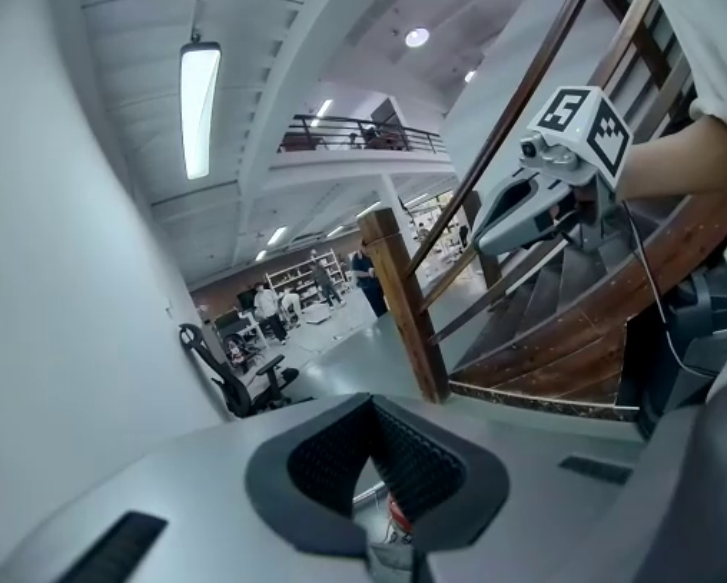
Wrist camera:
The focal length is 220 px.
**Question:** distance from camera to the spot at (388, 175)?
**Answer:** Its depth is about 379.3 centimeters.

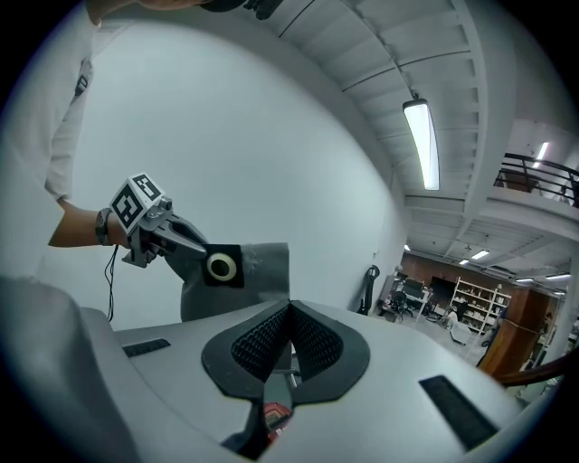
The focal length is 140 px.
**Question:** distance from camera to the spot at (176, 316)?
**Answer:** Its depth is about 53.0 centimeters.

